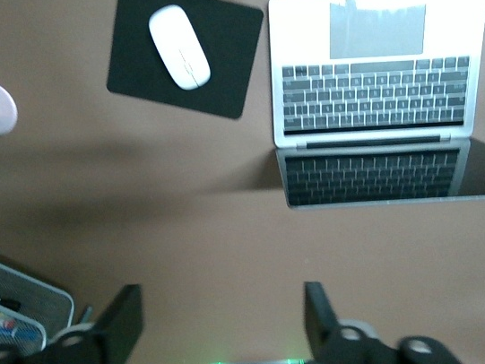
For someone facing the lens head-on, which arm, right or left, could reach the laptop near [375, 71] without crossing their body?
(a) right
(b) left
b
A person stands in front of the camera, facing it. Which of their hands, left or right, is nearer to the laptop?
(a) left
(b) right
a
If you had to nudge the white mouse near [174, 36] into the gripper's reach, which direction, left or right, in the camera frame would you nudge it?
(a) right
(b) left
a
